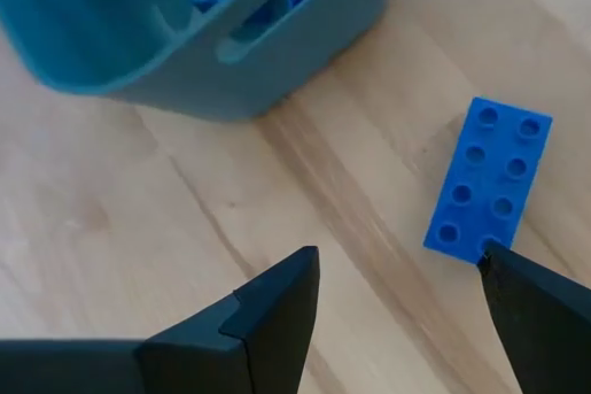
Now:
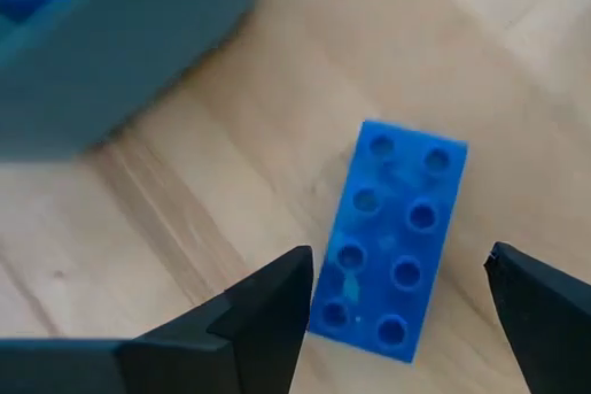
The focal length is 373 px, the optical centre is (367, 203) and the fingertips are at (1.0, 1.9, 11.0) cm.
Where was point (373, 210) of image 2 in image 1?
[480, 161]
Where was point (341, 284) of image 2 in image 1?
[454, 213]
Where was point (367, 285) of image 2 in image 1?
[473, 214]
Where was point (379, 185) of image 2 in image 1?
[485, 144]
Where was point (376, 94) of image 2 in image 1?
[479, 78]
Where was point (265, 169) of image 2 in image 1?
[389, 134]
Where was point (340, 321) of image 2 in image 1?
[452, 238]
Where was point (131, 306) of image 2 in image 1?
[285, 230]
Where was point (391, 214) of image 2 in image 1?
[493, 164]
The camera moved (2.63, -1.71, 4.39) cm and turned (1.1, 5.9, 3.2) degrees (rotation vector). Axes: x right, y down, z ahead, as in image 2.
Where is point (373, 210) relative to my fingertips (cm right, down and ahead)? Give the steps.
In image 1: (480, 161)
Lens distortion: small
Corrected for the turn = (480, 161) rotated by (-1.1, -5.9, -3.2) degrees = (437, 164)
Shift in x = 437 - 373 = 64 px
Pixels from centre = 437 - 367 = 70 px
Depth = (focal length · move right - pixels from centre · move ahead) / shift = (373 · 2.63 - 70 · 4.39) / 64 = (980.99 - 307.3) / 64 = 673.69 / 64 = 10.5 cm
Right of the camera = (x - centre x) · depth / focal length = (373 - 367) · 10.5 / 373 = 0.2 cm
Down from the camera = (y - centre y) · depth / focal length = (210 - 203) · 10.5 / 373 = 0.2 cm
Offset = (right, down, depth) - fingertips = (0.2, 0.2, 10.5) - (1.0, 1.9, 11.0) = (-0.8, -1.7, -0.5) cm
Would the fingertips close on that exact spot? maybe
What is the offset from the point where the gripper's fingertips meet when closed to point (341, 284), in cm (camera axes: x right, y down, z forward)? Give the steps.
In image 1: (454, 213)
Lens distortion: small
Corrected for the turn = (454, 213) rotated by (-1.1, -5.9, -3.2) degrees = (415, 216)
Shift in x = 415 - 341 = 74 px
Pixels from centre = 415 - 367 = 48 px
Depth = (focal length · move right - pixels from centre · move ahead) / shift = (373 · 2.63 - 48 · 4.39) / 74 = (980.99 - 210.72) / 74 = 770.27 / 74 = 10.4 cm
Right of the camera = (x - centre x) · depth / focal length = (341 - 367) · 10.4 / 373 = -0.7 cm
Down from the camera = (y - centre y) · depth / focal length = (284 - 203) · 10.4 / 373 = 2.3 cm
Offset = (right, down, depth) - fingertips = (-0.7, 2.3, 10.4) - (1.0, 1.9, 11.0) = (-1.7, 0.4, -0.6) cm
Would the fingertips close on that exact spot? yes
